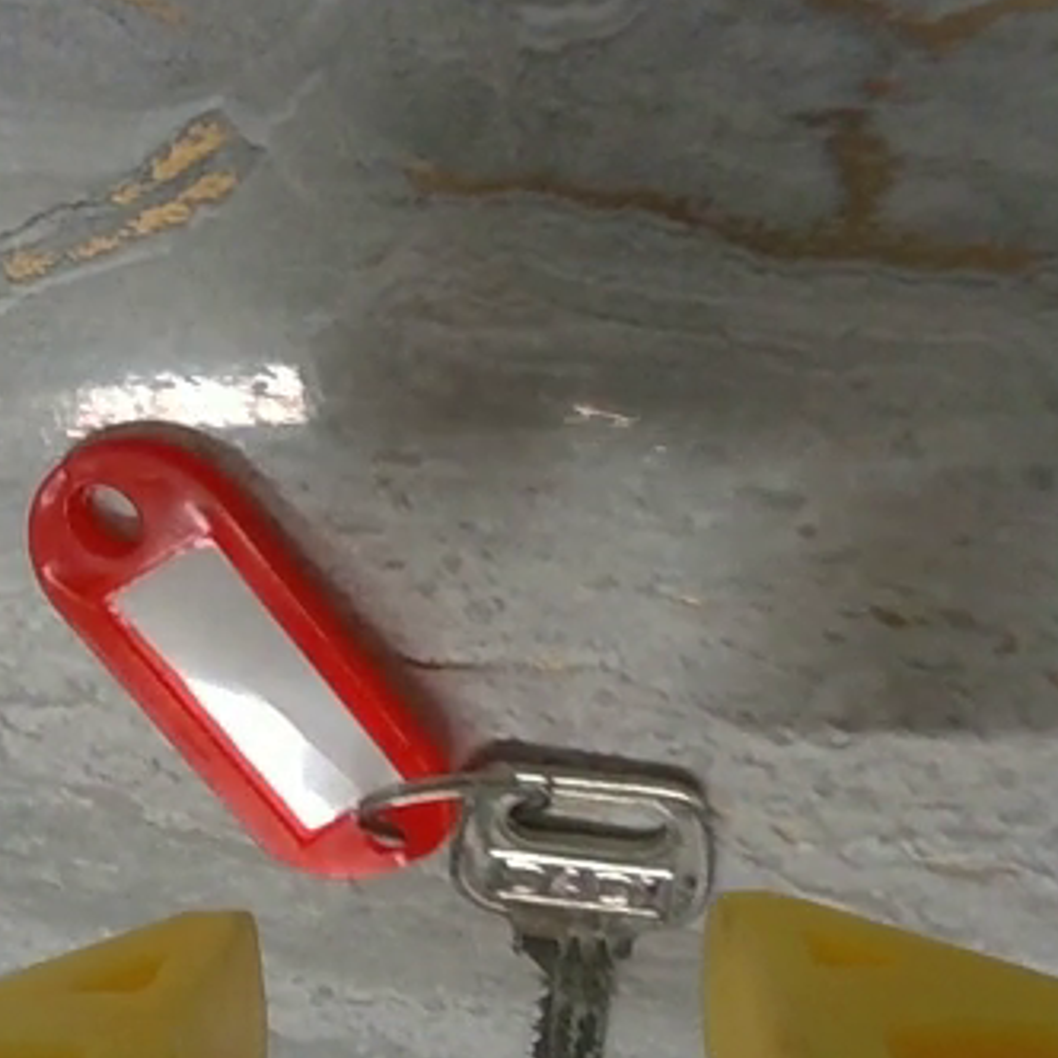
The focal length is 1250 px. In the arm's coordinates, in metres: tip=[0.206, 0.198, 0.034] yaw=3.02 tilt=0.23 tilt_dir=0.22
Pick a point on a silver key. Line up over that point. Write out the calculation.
Silver key: at (584, 849)
Spot straight below the gripper: (530, 763)
Offset right in the picture ~ 0.004 m
Offset up in the picture ~ -0.011 m
Picture right, in the arm's axes = (cos(yaw), sin(yaw)) = (cos(3.02), sin(3.02)) = (-0.993, 0.121)
Picture up, in the arm's axes = (-sin(yaw), cos(yaw)) = (-0.121, -0.993)
Move = offset right * picture right + offset up * picture up = 0.004 * (-0.993, 0.121) + (-0.011) * (-0.121, -0.993) = (-0.003, 0.011) m
New position = tip + move = (0.206, 0.198) + (-0.003, 0.011) = (0.203, 0.209) m
Distance to move = sqrt((-0.003)**2 + 0.011**2) = 0.011 m
Lined up before the move (within 0.02 m)? 0.011 < 0.02, so yes
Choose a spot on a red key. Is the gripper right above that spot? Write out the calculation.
Red key: at (183, 584)
Spot straight below the gripper: (530, 763)
Offset right in the picture ~ -0.029 m
Offset up in the picture ~ 0.019 m
Picture right, in the arm's axes = (cos(yaw), sin(yaw)) = (cos(3.02), sin(3.02)) = (-0.993, 0.121)
Picture up, in the arm's axes = (-sin(yaw), cos(yaw)) = (-0.121, -0.993)
Move = offset right * picture right + offset up * picture up = -0.029 * (-0.993, 0.121) + 0.019 * (-0.121, -0.993) = (0.026, -0.022) m
New position = tip + move = (0.206, 0.198) + (0.026, -0.022) = (0.232, 0.176) m
Distance to move = sqrt(0.026**2 + (-0.022)**2) = 0.034 m
Lined up (within 0.02 m)? 0.034 >= 0.02, so no
